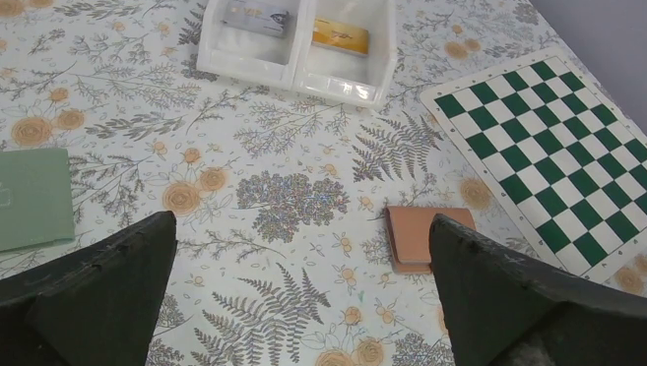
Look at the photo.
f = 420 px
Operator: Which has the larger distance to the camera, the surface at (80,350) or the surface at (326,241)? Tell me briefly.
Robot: It would be the surface at (326,241).
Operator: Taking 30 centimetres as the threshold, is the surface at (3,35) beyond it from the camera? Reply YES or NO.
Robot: YES
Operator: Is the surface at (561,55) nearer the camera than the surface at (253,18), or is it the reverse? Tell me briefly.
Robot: That's the surface at (253,18).
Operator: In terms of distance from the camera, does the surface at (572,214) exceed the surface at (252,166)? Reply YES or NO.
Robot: YES
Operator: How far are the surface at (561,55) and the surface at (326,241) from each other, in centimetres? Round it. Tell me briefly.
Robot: About 58 centimetres, straight-line.
